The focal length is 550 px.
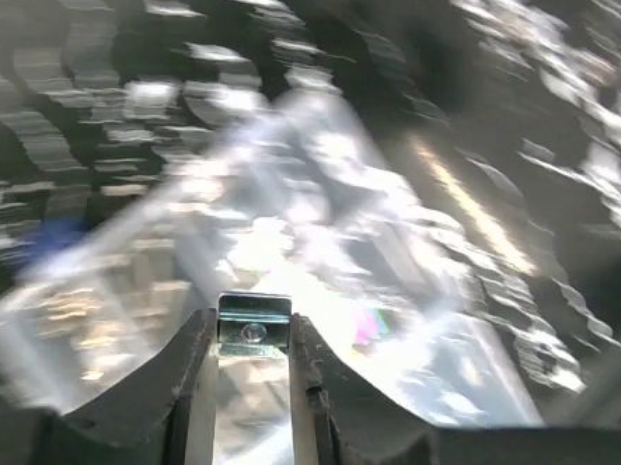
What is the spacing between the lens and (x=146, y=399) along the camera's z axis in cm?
8.2

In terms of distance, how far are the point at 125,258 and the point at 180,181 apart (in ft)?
0.168

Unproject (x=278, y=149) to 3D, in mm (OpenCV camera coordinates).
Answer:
(-19, -46, 308)

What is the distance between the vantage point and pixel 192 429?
0.077m

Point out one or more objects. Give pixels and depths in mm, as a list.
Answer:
- small square silvery nut (254,315): 145 mm

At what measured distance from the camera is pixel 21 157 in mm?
281

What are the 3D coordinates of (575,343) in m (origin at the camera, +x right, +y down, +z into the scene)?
(0.158, 0.067, 0.338)

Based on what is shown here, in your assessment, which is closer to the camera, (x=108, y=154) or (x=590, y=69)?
(x=108, y=154)

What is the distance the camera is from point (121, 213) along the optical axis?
28.9 centimetres

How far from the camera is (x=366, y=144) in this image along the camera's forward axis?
0.318 m

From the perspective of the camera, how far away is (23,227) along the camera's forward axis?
279 millimetres

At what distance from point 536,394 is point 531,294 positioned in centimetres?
5.9

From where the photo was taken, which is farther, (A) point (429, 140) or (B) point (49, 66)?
(A) point (429, 140)

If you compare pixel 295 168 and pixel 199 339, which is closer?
pixel 199 339

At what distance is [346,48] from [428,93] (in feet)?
0.176

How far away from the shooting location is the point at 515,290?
1.088 feet

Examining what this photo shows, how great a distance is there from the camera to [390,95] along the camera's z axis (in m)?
0.322

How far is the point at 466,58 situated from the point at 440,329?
15.9 centimetres
